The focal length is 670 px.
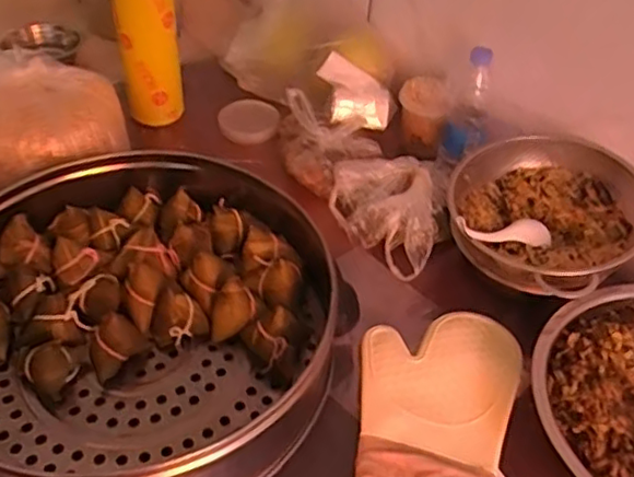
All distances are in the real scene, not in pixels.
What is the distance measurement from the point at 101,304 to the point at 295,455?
29.7 cm

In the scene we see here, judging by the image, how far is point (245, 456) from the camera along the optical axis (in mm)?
737

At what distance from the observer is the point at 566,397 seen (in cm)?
71.1

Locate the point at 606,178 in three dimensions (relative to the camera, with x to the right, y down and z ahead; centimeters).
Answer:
(39.2, -8.1, 91.4)

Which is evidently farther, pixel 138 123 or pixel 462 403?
pixel 138 123

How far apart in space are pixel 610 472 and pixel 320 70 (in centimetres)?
72.1

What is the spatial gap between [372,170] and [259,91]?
0.384 m

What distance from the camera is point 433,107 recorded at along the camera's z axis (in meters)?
1.031

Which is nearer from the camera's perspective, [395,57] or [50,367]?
[50,367]

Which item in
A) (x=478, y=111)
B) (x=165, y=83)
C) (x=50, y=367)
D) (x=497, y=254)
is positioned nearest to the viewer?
(x=50, y=367)

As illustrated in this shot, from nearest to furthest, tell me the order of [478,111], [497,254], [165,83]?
1. [497,254]
2. [478,111]
3. [165,83]

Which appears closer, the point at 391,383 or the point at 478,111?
the point at 391,383

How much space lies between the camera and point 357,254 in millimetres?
934

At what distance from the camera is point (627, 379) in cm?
72.5

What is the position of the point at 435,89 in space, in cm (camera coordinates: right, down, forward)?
(18.8, -23.6, 106.8)

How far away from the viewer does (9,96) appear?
916mm

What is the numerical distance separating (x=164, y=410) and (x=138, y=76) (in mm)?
560

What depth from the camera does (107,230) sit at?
87.8cm

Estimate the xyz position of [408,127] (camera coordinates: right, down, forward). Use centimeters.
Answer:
(14.5, -17.6, 106.8)

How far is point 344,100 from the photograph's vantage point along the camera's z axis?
1.059m

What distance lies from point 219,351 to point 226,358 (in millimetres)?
14

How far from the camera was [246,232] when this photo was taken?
2.872ft

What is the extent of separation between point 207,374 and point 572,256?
46.7 cm
